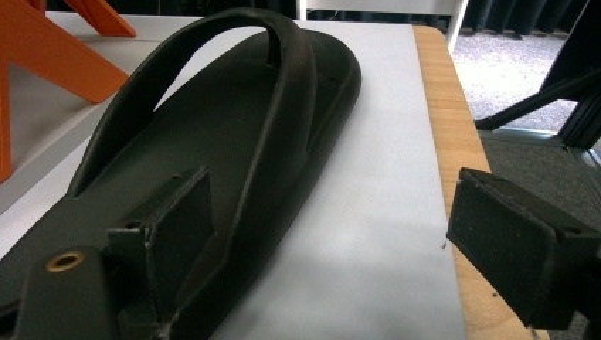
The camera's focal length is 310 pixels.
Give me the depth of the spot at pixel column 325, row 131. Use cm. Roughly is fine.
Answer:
Around 16 centimetres.
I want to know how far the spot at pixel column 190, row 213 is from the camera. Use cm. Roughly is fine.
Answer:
It's about 8 centimetres away.
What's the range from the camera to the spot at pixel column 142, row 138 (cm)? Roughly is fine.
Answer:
The camera is 16 centimetres from the spot at pixel column 142, row 138.
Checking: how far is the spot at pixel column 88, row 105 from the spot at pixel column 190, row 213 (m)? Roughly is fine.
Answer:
0.19 metres
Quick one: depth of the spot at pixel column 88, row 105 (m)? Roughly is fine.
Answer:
About 0.21 metres.
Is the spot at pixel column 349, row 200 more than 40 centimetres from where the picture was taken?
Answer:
no
